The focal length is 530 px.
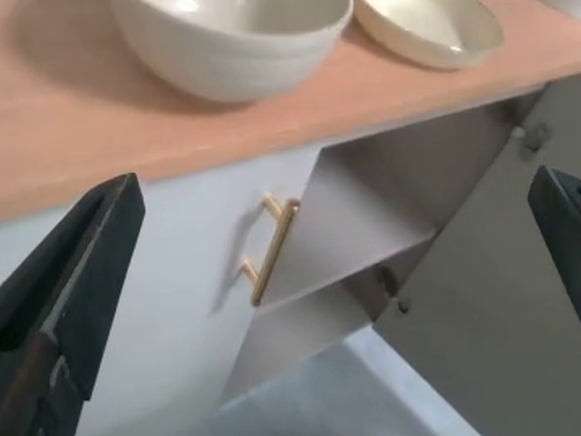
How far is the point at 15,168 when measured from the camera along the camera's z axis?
25.1 centimetres

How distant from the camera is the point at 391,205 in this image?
0.88 m

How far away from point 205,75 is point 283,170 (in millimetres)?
106

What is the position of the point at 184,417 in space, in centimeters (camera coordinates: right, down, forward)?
(-15.4, 29.1, 77.5)

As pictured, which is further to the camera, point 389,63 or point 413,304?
point 413,304

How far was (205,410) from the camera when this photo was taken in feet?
2.69

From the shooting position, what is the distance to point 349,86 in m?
0.39

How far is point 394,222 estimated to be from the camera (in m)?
0.86

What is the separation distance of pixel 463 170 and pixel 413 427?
591 millimetres

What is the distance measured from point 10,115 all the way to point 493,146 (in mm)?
634

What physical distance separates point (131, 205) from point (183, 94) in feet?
0.72

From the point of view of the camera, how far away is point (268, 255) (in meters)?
0.47

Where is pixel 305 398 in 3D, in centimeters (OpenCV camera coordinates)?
(3.1, 36.1, 106.2)

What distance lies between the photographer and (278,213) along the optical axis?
0.42 metres

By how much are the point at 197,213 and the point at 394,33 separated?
22.6 centimetres

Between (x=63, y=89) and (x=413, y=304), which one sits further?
(x=413, y=304)

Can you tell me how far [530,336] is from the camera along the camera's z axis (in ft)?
2.65

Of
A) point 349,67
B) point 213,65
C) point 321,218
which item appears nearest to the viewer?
point 213,65

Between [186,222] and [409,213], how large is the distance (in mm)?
592

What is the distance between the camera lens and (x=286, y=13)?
373 mm

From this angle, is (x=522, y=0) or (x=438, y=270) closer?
(x=522, y=0)

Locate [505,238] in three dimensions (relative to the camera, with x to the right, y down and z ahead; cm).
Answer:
(31.8, 3.0, 77.4)

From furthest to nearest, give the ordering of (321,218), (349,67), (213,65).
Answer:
(321,218) → (349,67) → (213,65)
